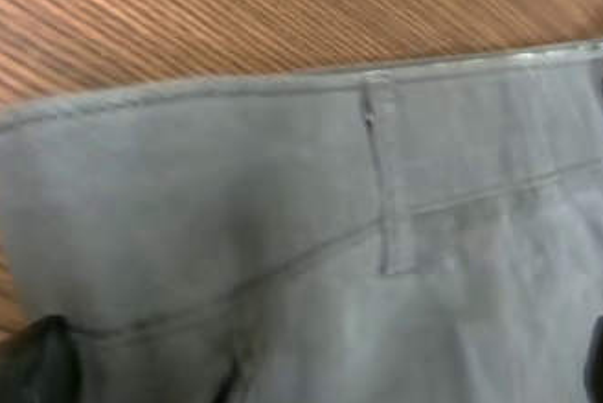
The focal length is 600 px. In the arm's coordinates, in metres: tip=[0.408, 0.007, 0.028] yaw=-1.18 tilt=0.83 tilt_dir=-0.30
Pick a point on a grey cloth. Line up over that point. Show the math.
Grey cloth: pixel (333, 251)
Going straight down, the gripper lands at: (234, 316)
Offset right in the picture: about 0.024 m
Offset up in the picture: about 0.014 m
Picture right, in the arm's axes = (cos(yaw), sin(yaw)) = (cos(-1.18), sin(-1.18)) = (0.381, -0.925)
Picture up, in the arm's axes = (-sin(yaw), cos(yaw)) = (0.925, 0.381)
Move = offset right * picture right + offset up * picture up = 0.024 * (0.381, -0.925) + 0.014 * (0.925, 0.381) = (0.022, -0.017) m
Target = tip + move = (0.408, 0.007) + (0.022, -0.017) = (0.430, -0.010) m
Length of the move = sqrt(0.022^2 + (-0.017)^2) = 0.028 m
Lined up before the move (within 0.02 m)? 0.028 >= 0.02, so no
